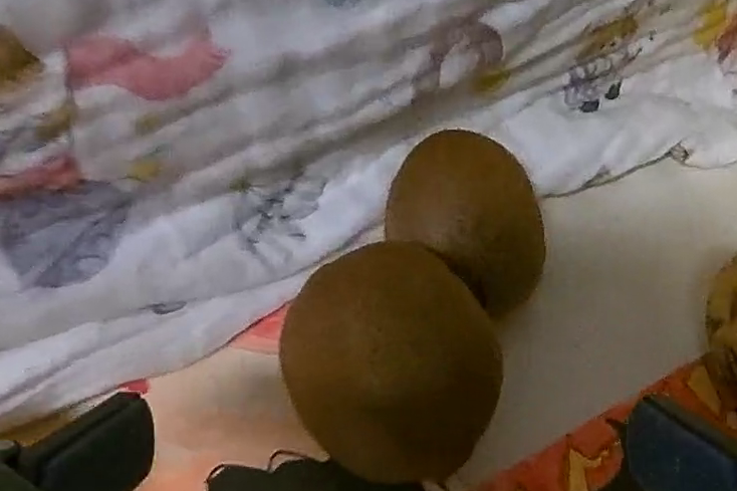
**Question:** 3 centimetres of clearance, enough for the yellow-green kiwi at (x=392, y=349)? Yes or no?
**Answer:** No

